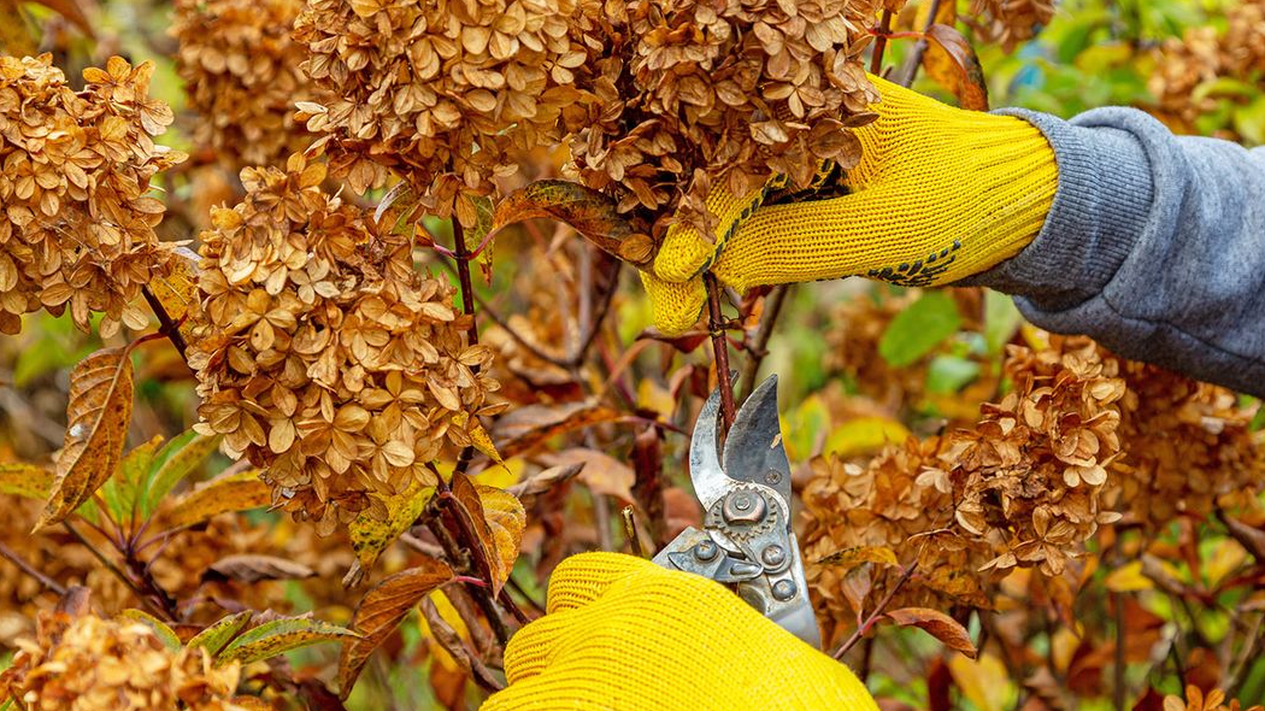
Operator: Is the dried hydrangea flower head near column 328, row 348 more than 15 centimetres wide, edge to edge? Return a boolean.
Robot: false
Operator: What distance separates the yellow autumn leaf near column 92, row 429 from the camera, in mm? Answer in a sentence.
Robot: The estimated depth of the yellow autumn leaf near column 92, row 429 from the camera is 672 millimetres.
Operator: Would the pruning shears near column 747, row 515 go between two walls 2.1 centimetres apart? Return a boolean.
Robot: false
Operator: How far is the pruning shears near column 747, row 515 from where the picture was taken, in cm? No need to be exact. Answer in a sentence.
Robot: The pruning shears near column 747, row 515 sits 67 centimetres from the camera.
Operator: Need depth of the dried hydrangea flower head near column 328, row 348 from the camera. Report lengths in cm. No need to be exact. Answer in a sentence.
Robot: Relative to the camera, the dried hydrangea flower head near column 328, row 348 sits at a depth of 61 centimetres.
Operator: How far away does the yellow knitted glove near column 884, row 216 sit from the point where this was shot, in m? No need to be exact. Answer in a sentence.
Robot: The distance between the lens and the yellow knitted glove near column 884, row 216 is 0.73 metres.
